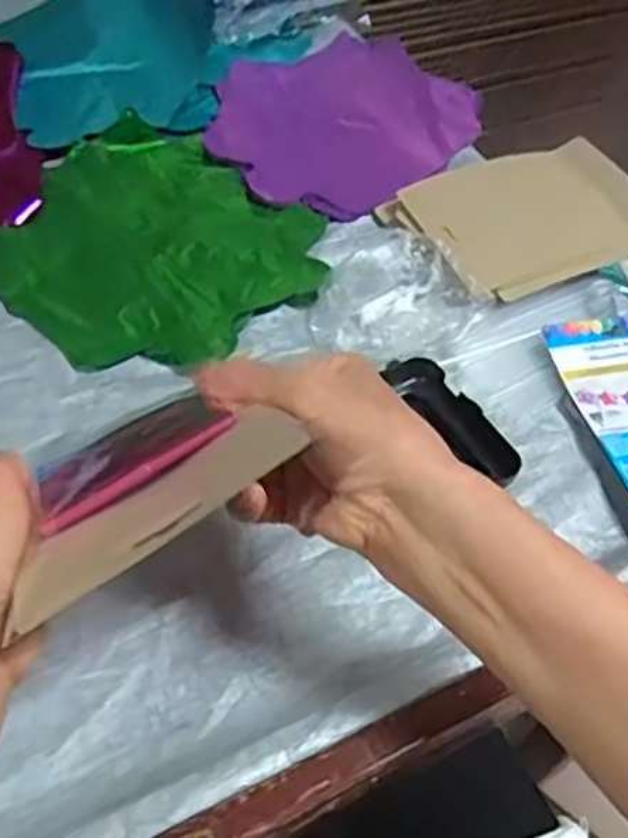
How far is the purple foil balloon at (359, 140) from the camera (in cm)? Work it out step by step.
Endpoints: (217, 159), (475, 93)
Actual size ~ 24.0 cm
Size in the image = sqrt((475 - 217)**2 + (159 - 93)**2) = 266 px
Focal length ~ 820 px
Distance from the camera = focal length * actual size / size in the image = 820 * 24.0 / 266 = 74.0 cm
